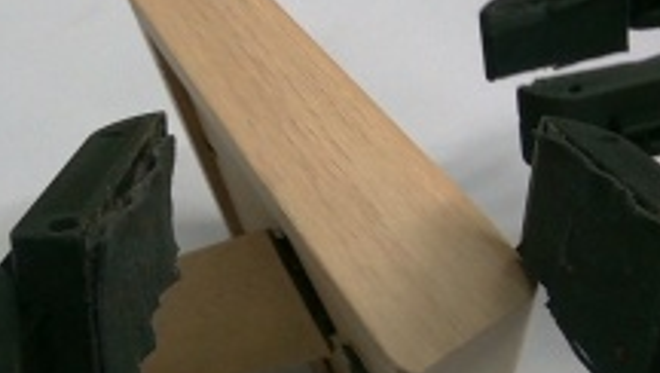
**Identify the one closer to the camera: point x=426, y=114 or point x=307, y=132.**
Should be point x=307, y=132.

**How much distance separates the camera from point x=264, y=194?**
124 millimetres or so.

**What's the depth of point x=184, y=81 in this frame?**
143 millimetres.

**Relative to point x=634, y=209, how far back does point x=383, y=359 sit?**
30 millimetres, approximately.

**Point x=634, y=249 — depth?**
75 millimetres from the camera.

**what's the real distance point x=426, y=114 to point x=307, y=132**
The distance is about 232 millimetres.

